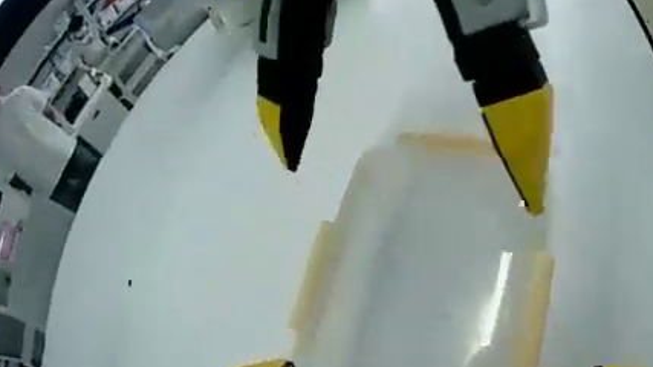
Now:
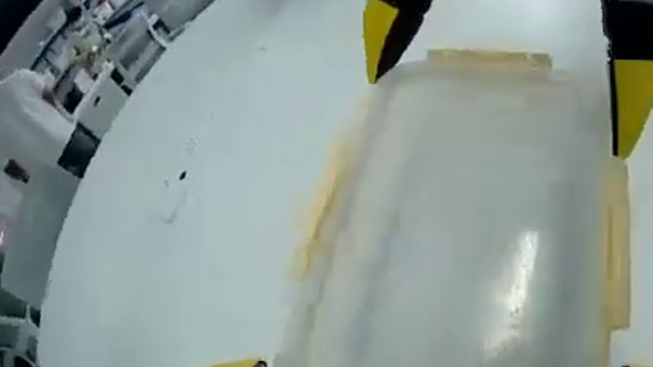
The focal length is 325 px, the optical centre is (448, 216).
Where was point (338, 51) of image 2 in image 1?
[229, 166]
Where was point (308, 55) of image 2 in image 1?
[211, 164]
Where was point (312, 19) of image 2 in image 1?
[228, 104]
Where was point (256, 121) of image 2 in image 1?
[173, 237]
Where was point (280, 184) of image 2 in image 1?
[183, 314]
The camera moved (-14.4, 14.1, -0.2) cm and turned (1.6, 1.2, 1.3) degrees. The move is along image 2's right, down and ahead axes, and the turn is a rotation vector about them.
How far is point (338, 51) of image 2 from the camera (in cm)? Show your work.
Same point in image 1: (229, 166)
Lens distortion: too large to triangulate
Estimated depth: about 31.6 cm
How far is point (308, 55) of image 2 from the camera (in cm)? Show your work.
Same point in image 1: (211, 164)
Lens distortion: too large to triangulate
Estimated depth: about 32.8 cm
